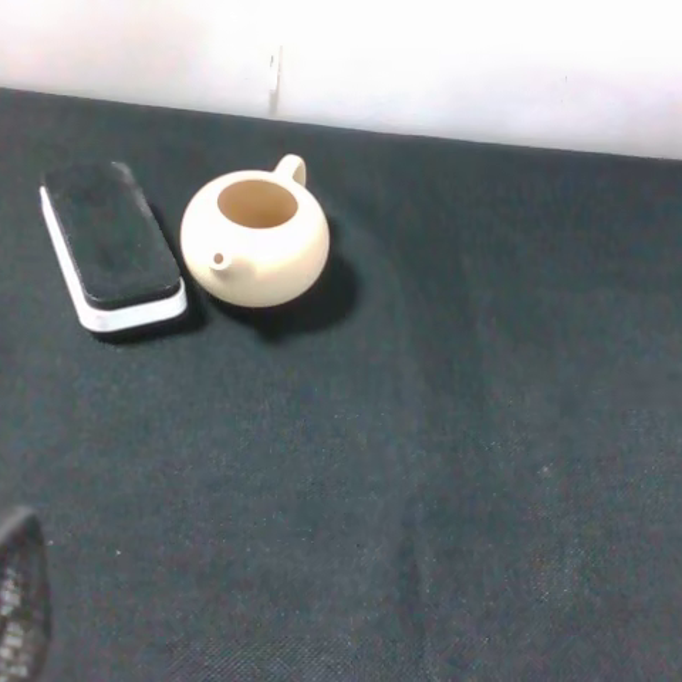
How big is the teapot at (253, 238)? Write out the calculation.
True size ≈ 8.5 cm
Opposite edges: (185, 262), (325, 215)
Size in the image = √((325 - 185)² + (262 - 215)²) = 148 px
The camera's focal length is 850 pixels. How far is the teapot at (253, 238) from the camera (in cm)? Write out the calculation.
Depth = focal length · true size / size in the image = 850 · 8.5 / 148 = 48.8 cm
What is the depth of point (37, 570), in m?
0.116
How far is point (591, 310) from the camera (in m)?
0.530
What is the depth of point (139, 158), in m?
0.600
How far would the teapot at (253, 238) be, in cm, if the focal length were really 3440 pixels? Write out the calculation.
Depth = focal length · true size / size in the image = 3440 · 8.5 / 148 = 197.6 cm
